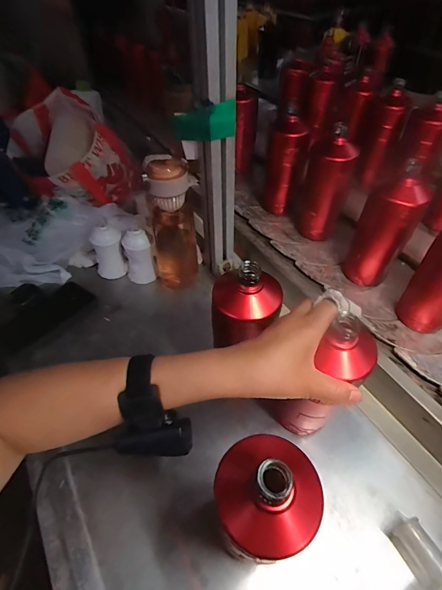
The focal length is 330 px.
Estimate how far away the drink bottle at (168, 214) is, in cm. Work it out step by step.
Edge pixels: (164, 155), (182, 288)
Real span ≈ 23.3 cm
Span in pixels = √((182 − 164)² + (288 − 155)²) = 134 px
Distance from the camera = focal length × real span ÷ span in pixels = 330 × 23.3 ÷ 134 = 57.4 cm
